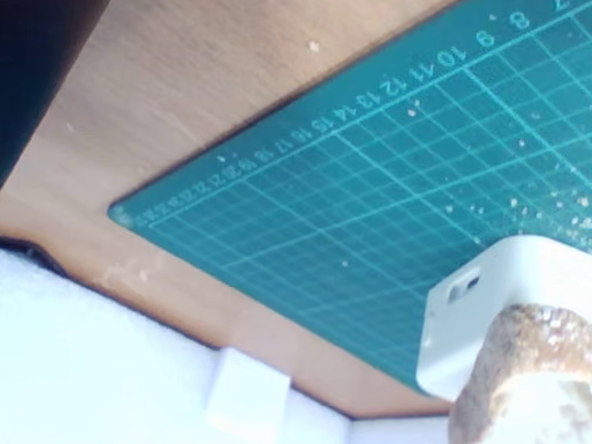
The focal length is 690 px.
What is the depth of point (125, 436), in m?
0.546
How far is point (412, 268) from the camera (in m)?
0.408
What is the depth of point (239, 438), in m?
0.605
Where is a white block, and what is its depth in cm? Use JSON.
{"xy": [248, 394], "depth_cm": 61.2}
